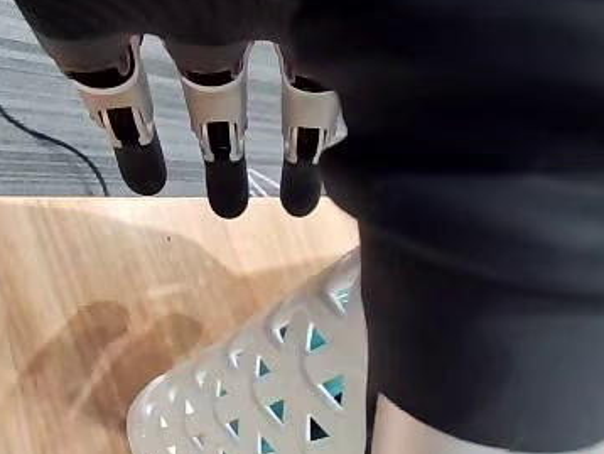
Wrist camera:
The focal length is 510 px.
The spot at (318,365) or the spot at (265,169), farther from camera? Use a full sentence.
In terms of distance to the camera, between the spot at (318,365) and the spot at (265,169) the larger belongs to the spot at (265,169).
What's the depth of the spot at (231,24) in this frame? Use a full sentence.
The distance between the lens and the spot at (231,24) is 0.078 meters.
What depth does the camera see the spot at (380,125) at? Use a full sentence.
In camera coordinates, the spot at (380,125) has a depth of 0.054 meters.
Depth of the spot at (83,86) from the viewer? Use a full sentence.
The spot at (83,86) sits 0.142 meters from the camera.
For this image, determine the depth of the spot at (533,220). Use a full sentence.
In camera coordinates, the spot at (533,220) has a depth of 0.046 meters.
Looking at this photo, what's the depth of the spot at (296,416)? Use a full sentence.
The spot at (296,416) lies at roughly 0.103 meters from the camera.
Measure how far the spot at (318,365) and the spot at (265,169) are from each other. Use a full sentence.
The estimated distance from the spot at (265,169) to the spot at (318,365) is 0.823 meters.
